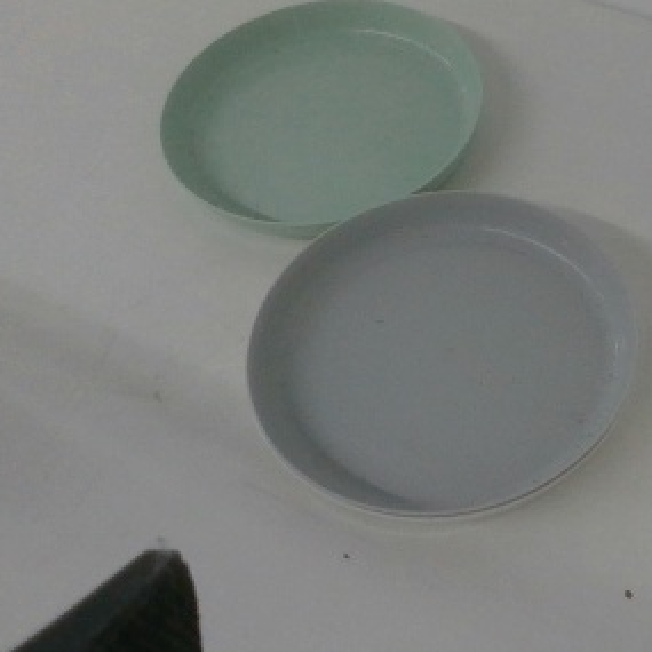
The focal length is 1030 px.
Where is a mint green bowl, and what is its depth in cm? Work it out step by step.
Pixel: (323, 106)
Edges: (172, 171), (469, 53)
Size in pixels = sqrt((469 - 172)^2 + (171 - 53)^2) = 320 px
Real size ≈ 18.3 cm
Depth = focal length * real size / size in pixels = 1030 * 18.3 / 320 = 58.9 cm
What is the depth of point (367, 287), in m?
0.533
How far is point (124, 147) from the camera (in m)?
0.608
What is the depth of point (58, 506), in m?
0.481
